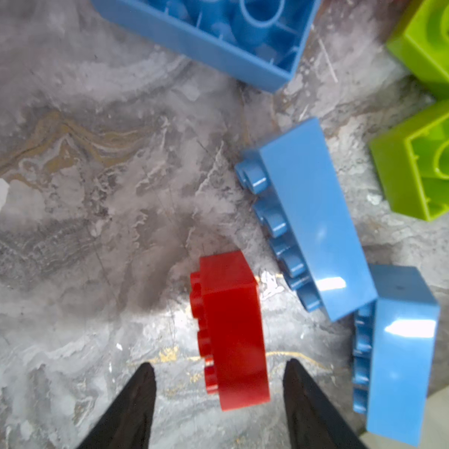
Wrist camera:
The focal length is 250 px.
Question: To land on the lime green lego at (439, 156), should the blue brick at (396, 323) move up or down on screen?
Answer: up

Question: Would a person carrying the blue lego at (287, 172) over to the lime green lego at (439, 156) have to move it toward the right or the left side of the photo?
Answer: right

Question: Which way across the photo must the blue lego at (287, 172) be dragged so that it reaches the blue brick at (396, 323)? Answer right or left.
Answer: right

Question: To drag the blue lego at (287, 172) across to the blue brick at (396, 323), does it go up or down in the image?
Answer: down

